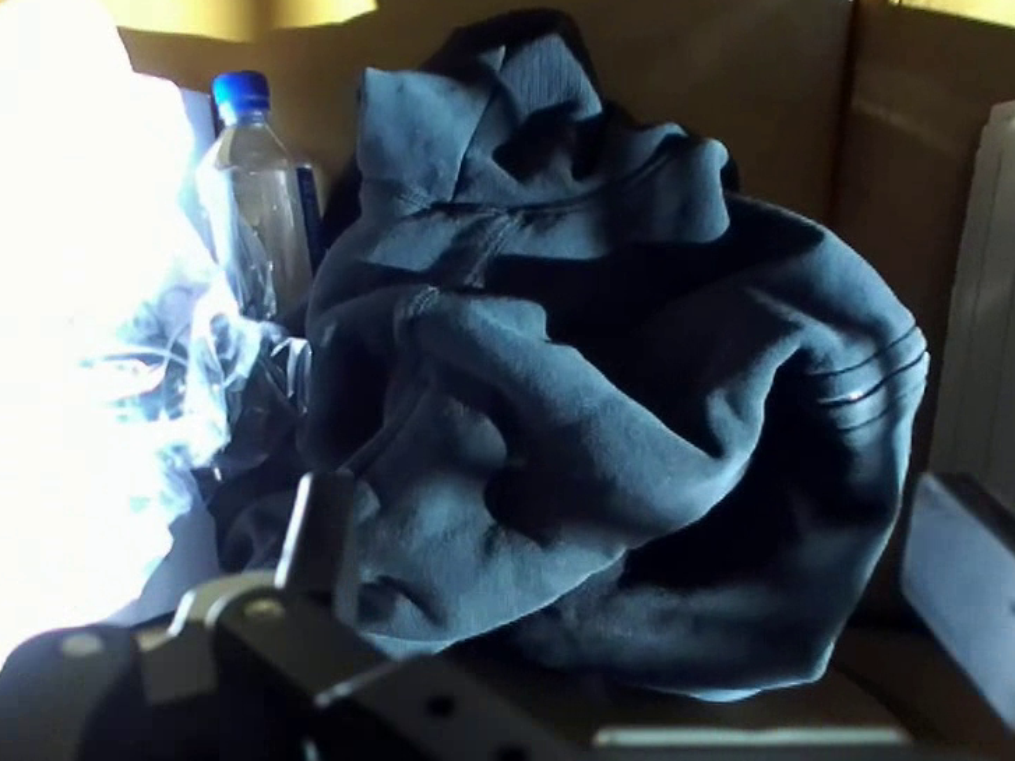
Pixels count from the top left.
The estimated depth of the blue-capped bottle @ 268,191 from the camera is 61.2 centimetres.
The jersey @ 554,432 is at a depth of 47.8 centimetres.
In reality, the jersey @ 554,432 is 31.2 centimetres wide.
